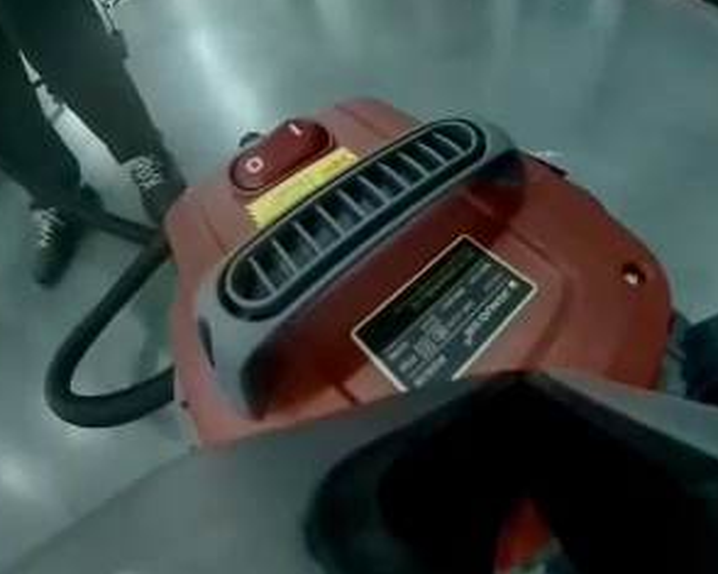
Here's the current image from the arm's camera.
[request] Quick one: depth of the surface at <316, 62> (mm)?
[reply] 1091 mm
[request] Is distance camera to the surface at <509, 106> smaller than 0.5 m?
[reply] no
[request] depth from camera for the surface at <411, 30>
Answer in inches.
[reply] 42.6 in
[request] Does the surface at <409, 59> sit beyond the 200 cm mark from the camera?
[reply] no
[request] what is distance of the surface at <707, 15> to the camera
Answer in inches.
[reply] 32.8 in
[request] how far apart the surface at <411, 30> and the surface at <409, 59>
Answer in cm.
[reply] 20.7 cm
